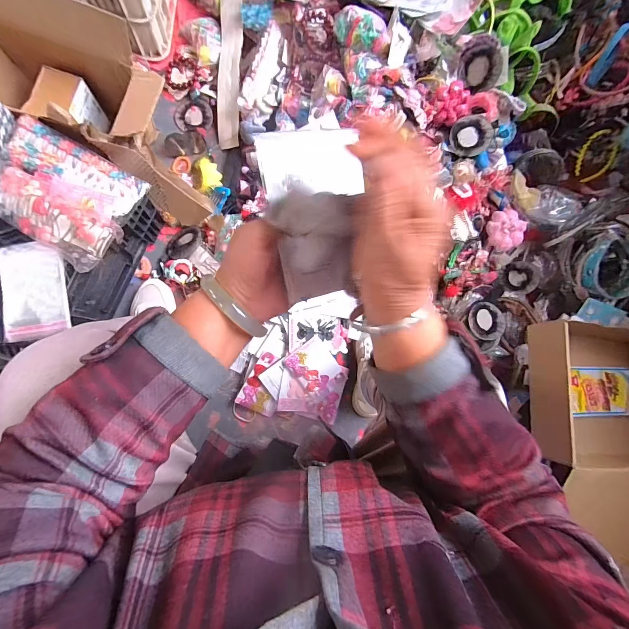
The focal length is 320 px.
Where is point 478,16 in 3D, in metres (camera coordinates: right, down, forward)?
(0.392, -0.710, 0.766)

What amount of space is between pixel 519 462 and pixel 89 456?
1.064ft

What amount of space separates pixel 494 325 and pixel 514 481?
62.3 centimetres

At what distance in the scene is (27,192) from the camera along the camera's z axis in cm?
52.2

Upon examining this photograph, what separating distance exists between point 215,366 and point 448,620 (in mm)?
216

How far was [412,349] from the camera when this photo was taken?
23.7cm

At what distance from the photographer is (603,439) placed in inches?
29.93

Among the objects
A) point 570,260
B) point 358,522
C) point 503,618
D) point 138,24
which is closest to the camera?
point 503,618

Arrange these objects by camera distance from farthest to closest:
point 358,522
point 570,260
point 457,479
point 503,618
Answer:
point 570,260 → point 457,479 → point 358,522 → point 503,618

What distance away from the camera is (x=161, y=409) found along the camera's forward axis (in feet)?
0.814

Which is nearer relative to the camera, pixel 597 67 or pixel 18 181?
pixel 18 181

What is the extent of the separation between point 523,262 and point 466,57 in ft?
1.709

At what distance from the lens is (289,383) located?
2.461 ft

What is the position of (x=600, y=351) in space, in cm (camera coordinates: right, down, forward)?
(71.2, 9.3, 79.9)

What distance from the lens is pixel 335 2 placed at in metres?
0.791

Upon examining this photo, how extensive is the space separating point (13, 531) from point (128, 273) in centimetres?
63.2

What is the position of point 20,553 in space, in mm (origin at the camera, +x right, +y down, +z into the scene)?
(-158, 129, 172)

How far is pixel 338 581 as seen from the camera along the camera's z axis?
0.175 metres

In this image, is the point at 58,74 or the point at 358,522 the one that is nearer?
the point at 358,522

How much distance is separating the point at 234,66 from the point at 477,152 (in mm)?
630

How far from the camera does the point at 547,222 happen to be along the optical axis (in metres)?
0.863

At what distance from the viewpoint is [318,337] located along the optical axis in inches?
29.55

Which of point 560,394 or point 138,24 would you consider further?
point 138,24
